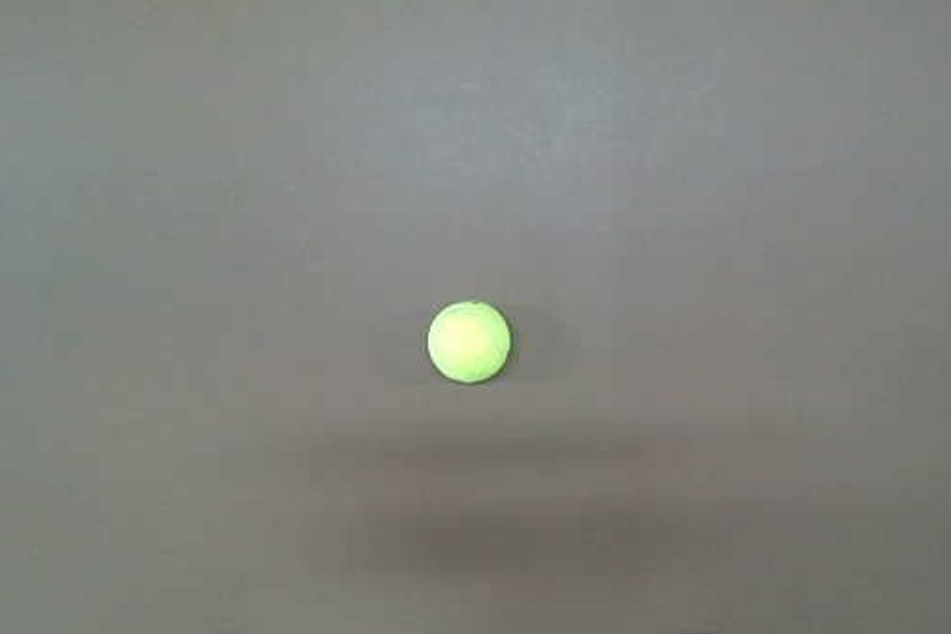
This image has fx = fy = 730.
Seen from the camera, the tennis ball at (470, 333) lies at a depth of 57 cm.
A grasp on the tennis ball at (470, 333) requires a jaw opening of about 6 cm.
